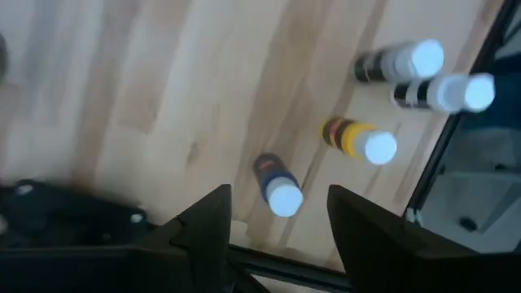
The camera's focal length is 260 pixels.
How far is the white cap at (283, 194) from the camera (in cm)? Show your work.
True size ≈ 3.1 cm
Edge pixels: (275, 178), (293, 214)
Size in pixels = √((293 − 275)² + (214 − 178)²) = 40 px
Distance = focal length × true size ÷ size in pixels = 260 × 3.1 ÷ 40 = 20.1 cm
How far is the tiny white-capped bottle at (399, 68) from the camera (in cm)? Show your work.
True size ≈ 3.1 cm
Edge pixels: (395, 45), (402, 82)
Size in pixels = √((402 − 395)² + (82 − 45)²) = 38 px
Distance = focal length × true size ÷ size in pixels = 260 × 3.1 ÷ 38 = 21.2 cm
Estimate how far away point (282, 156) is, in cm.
30.2
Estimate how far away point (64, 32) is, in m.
0.246
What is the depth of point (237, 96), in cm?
28.0
